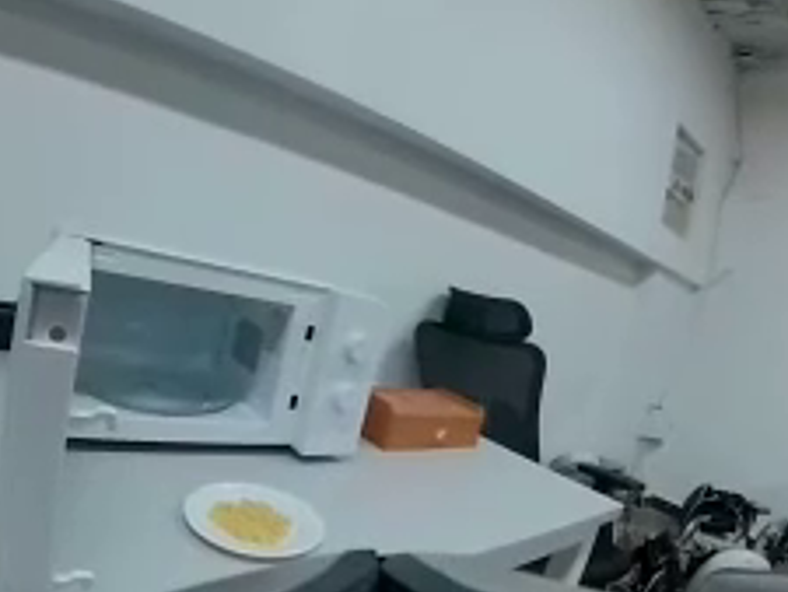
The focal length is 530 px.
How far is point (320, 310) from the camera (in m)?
0.746
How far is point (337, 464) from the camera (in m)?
0.782
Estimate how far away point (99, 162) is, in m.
1.140
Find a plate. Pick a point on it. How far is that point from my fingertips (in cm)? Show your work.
Where the fingertips would meet: pixel (413, 547), depth: about 11.0 cm
Plate: pixel (257, 523), depth: about 53.3 cm
Forward = object depth - fingertip depth = 53.3 - 11.0 = 42.3 cm
Right of the fingertips: about -13.6 cm
Down from the fingertips: about 18.1 cm
Straight-line distance = sqrt(forward^2 + right^2 + down^2) = sqrt(42.3^2 + (-13.6)^2 + 18.1^2) = 48.0 cm
